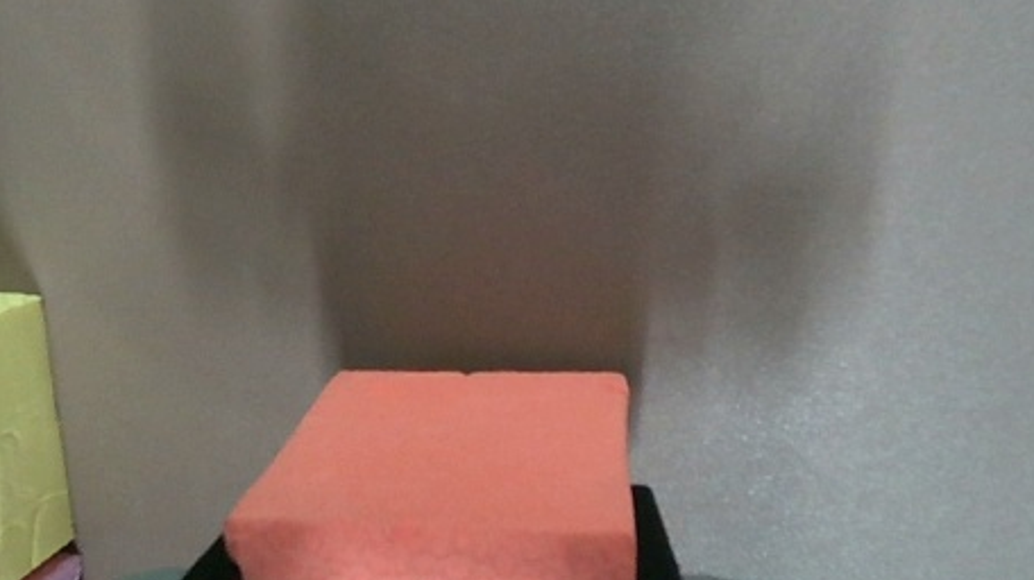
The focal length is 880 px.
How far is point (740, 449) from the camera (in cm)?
18.0
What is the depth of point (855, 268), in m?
0.17
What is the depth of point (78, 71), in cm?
19.1
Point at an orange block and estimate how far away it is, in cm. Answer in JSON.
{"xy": [429, 547], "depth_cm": 12.0}
